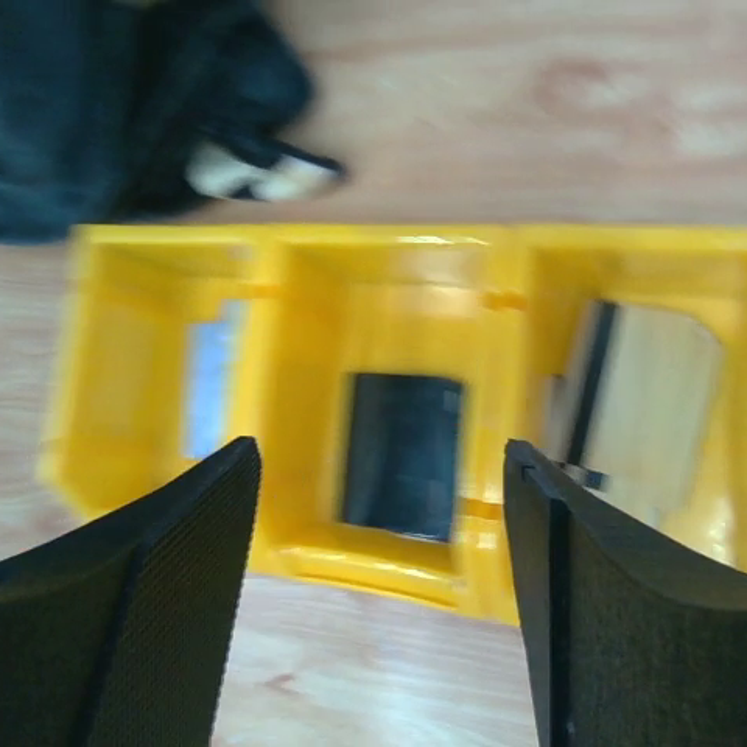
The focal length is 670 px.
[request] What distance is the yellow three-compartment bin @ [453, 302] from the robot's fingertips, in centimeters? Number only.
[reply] 24
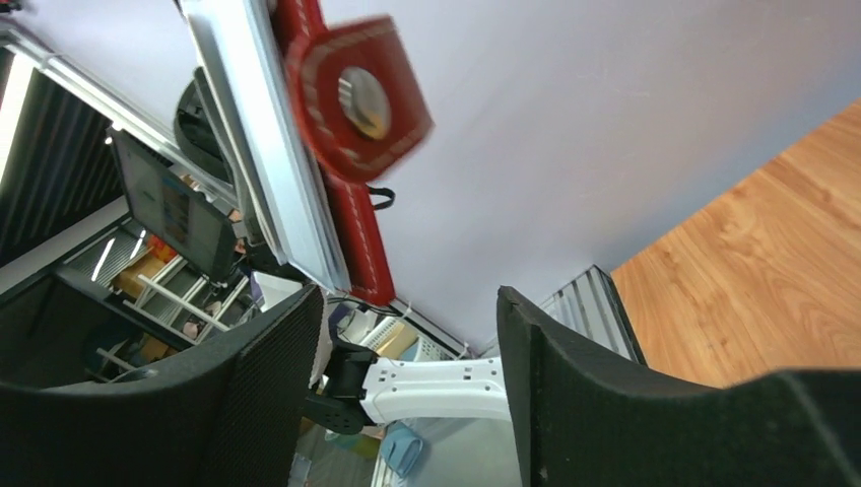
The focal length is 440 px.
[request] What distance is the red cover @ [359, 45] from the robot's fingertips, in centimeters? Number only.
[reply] 8
